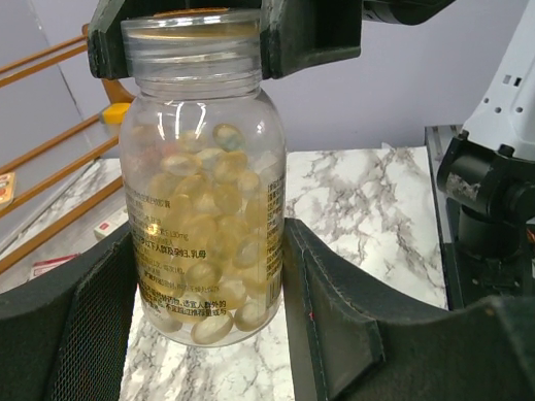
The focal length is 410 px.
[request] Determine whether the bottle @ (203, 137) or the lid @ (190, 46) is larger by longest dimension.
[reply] the bottle
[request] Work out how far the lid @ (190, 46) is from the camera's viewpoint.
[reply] 3.7 in
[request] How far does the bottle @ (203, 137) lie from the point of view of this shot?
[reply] 4.0 in
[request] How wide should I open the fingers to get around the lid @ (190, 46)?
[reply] 0.6 in
